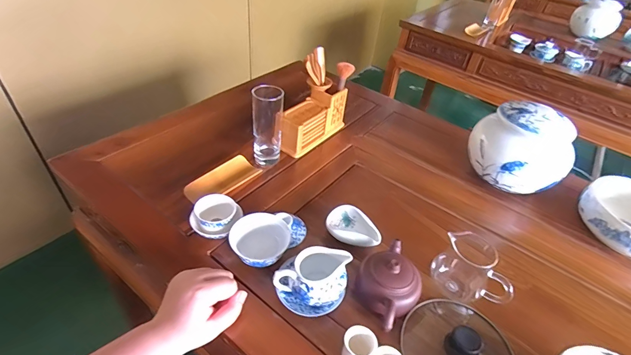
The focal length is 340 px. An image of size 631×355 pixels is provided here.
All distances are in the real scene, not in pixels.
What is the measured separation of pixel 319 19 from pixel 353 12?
382 mm

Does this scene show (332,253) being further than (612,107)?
No

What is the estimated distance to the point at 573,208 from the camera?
28.08 inches

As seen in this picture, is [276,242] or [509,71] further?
[509,71]

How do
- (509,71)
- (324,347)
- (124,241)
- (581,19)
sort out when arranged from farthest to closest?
(581,19) > (509,71) > (124,241) > (324,347)

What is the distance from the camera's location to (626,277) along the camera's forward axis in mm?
622

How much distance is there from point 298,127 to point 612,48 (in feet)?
6.724

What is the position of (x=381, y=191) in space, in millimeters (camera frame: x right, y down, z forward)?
(141, 29, 728)

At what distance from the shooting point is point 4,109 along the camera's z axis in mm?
1338

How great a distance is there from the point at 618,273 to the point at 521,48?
1256 millimetres

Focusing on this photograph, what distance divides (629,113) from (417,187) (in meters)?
1.126

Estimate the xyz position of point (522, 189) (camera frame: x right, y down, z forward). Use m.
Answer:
(0.419, 0.025, 0.686)

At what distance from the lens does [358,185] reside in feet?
2.378

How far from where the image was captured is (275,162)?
2.486ft

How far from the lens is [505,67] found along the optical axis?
148.0cm

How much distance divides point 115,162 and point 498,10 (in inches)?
71.19

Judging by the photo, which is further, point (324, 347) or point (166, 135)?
point (166, 135)

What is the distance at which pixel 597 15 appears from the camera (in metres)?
1.611

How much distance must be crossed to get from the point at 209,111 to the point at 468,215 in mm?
668

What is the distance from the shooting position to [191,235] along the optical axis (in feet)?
1.927

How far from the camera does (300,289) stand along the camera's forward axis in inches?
18.49

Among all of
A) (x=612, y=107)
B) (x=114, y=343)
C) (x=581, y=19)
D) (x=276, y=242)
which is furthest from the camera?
(x=581, y=19)

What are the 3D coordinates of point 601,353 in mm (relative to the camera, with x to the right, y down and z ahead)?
(335, 206, 397)
